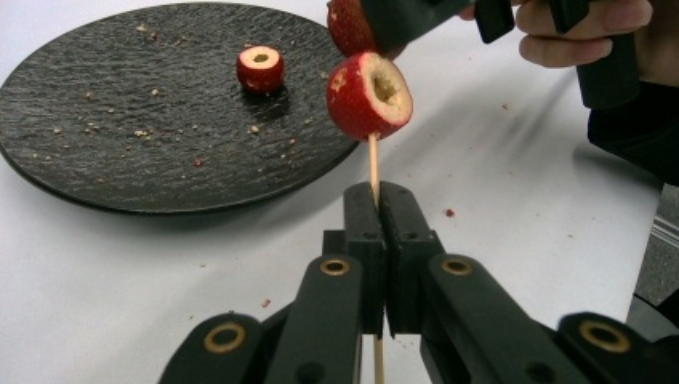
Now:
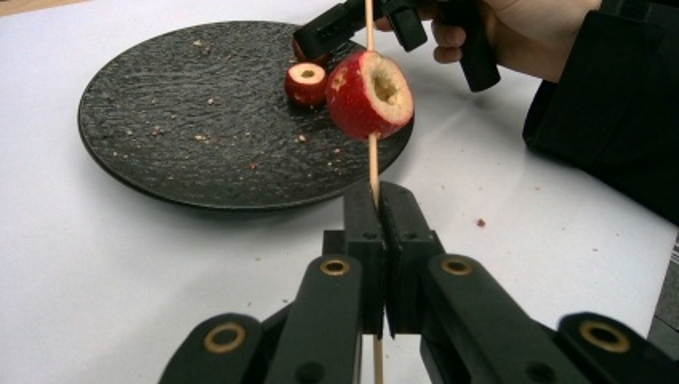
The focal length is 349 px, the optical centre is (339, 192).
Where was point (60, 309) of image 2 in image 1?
out of view
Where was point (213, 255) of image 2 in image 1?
[153, 263]
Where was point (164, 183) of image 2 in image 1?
[91, 186]
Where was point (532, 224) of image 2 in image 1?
[505, 212]
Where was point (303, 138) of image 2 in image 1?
[256, 129]
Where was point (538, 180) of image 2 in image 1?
[512, 163]
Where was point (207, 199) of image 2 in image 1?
[140, 202]
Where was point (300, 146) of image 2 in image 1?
[252, 138]
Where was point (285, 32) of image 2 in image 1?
[240, 14]
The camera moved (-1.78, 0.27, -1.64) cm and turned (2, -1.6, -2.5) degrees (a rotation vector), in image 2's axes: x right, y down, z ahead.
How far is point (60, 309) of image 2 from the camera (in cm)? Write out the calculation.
Same point in image 1: out of view, so can't triangulate
Depth by eye ≈ 14.7 cm
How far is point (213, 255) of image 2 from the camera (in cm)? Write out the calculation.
Same point in image 1: (153, 263)
Lens distortion: small
With the camera's turn undone = (153, 263) rotated by (-2, 1.6, 2.5) degrees = (161, 267)
Shift in x = 161 − 213 = -52 px
Pixels from centre = 161 − 339 = -178 px
Depth = (focal length × move right − pixels from centre × move ahead) / shift = (349 × (-1.78) − (-178) × (-1.64)) / (-52) = (-621.22 − 291.92) / (-52) = -913.14 / (-52) = 17.6 cm
